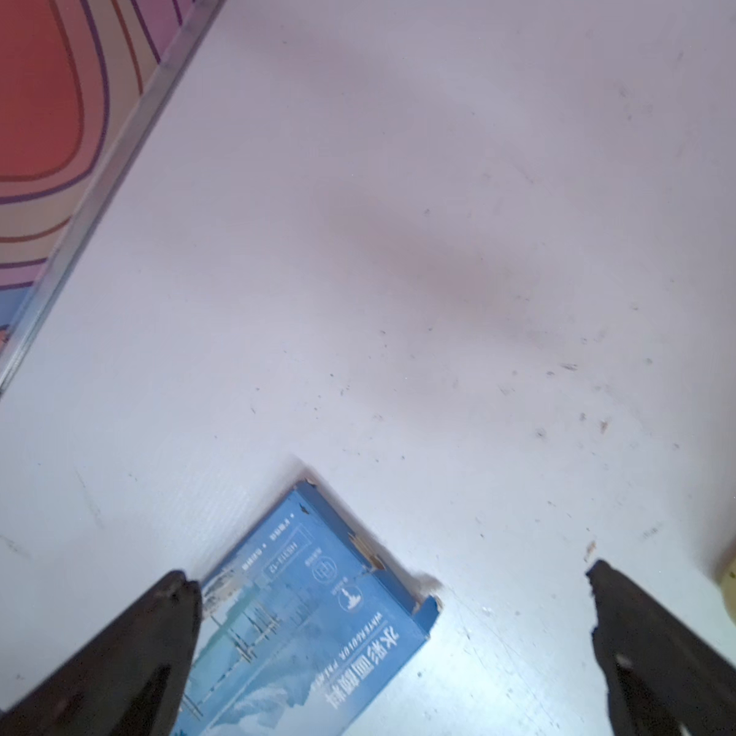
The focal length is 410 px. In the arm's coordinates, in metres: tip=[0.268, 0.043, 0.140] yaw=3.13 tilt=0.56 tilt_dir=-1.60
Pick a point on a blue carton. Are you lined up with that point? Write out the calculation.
Blue carton: pixel (316, 624)
Where the gripper would land: (386, 484)
Offset right in the picture ~ -0.036 m
Offset up in the picture ~ -0.062 m
Picture right, in the arm's axes = (cos(yaw), sin(yaw)) = (cos(3.13), sin(3.13)) = (-1.000, 0.012)
Picture up, in the arm's axes = (-sin(yaw), cos(yaw)) = (-0.012, -1.000)
Move = offset right * picture right + offset up * picture up = -0.036 * (-1.000, 0.012) + (-0.062) * (-0.012, -1.000) = (0.037, 0.062) m
Goal = tip + move = (0.268, 0.043) + (0.037, 0.062) = (0.305, 0.105) m
Distance to move = sqrt(0.037**2 + 0.062**2) = 0.072 m
Lined up (within 0.02 m)? 0.072 >= 0.02, so no
